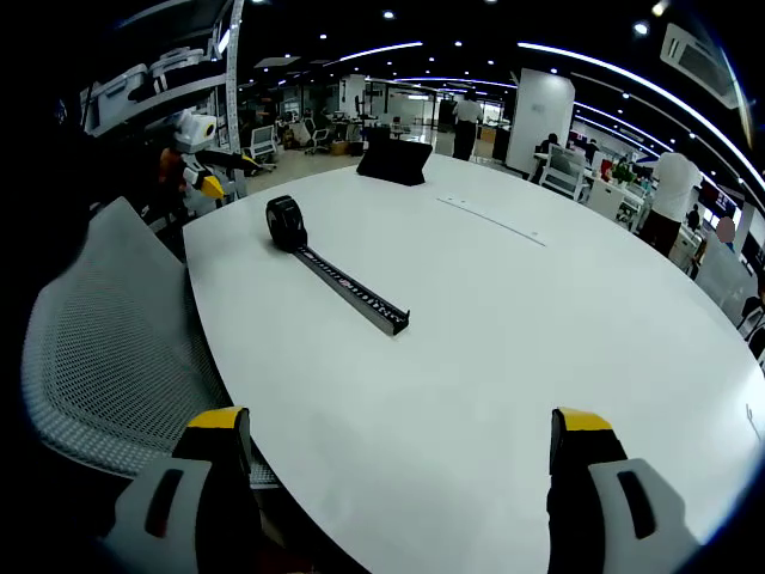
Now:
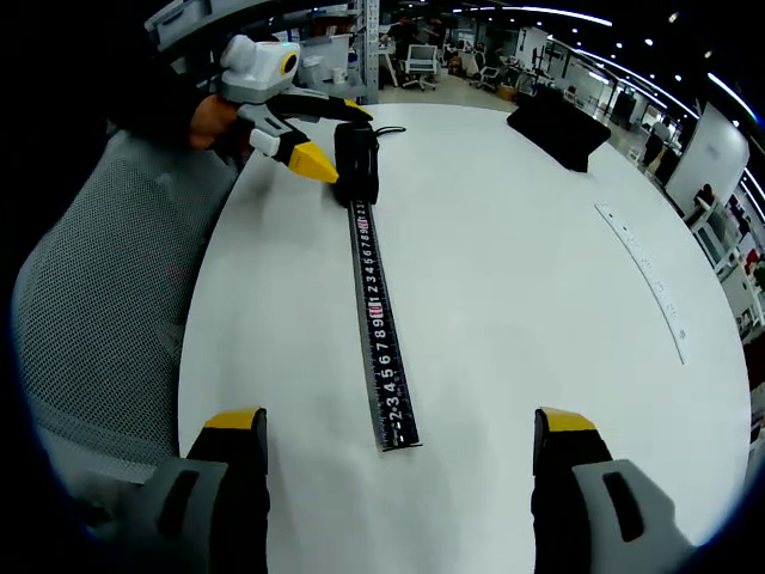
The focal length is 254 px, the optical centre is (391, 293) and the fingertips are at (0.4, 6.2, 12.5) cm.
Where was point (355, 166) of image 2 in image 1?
[285, 226]
